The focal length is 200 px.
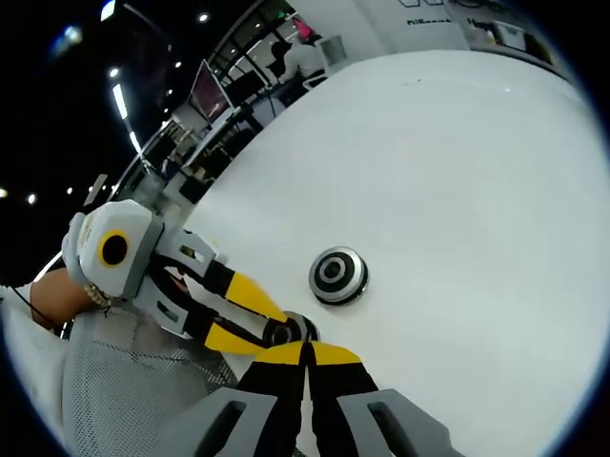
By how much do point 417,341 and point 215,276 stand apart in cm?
14.5

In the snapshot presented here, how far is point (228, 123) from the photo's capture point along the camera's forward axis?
1.765 feet

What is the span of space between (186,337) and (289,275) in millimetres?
109

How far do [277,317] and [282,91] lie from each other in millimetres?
2123

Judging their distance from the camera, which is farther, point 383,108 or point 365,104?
point 365,104

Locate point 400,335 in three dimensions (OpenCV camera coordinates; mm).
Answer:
(59, 60, 108)

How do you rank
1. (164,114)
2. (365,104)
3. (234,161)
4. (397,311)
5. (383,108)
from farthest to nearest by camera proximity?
1. (164,114)
2. (234,161)
3. (365,104)
4. (383,108)
5. (397,311)

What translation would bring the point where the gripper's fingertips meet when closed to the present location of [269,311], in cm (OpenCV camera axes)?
(-3.0, -1.3, 0.6)

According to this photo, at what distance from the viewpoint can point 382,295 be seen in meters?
0.130

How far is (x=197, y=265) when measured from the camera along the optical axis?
138mm

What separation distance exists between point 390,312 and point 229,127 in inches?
28.35

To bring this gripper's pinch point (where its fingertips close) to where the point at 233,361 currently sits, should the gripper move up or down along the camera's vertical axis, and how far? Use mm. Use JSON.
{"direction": "down", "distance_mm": 57}

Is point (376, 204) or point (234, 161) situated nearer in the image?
point (376, 204)

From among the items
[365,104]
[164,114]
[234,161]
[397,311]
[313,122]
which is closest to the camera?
[397,311]

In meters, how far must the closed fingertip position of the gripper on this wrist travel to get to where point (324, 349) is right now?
0.036

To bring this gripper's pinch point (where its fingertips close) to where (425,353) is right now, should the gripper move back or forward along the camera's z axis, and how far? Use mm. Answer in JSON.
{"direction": "back", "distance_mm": 32}

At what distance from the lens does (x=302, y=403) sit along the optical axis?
112mm

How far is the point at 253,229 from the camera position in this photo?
0.870 ft

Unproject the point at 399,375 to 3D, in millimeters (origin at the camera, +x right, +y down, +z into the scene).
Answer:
(56, 82, 94)

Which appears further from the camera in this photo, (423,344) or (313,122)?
(313,122)

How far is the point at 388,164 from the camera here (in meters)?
0.196

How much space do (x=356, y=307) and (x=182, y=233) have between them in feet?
0.486

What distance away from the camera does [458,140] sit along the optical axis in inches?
6.20

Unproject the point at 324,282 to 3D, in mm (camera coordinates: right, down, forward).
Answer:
(12, 28, 139)

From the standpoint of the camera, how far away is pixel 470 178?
0.132 m

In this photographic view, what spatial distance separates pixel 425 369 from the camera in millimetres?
87

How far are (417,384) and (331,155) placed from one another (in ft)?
0.906
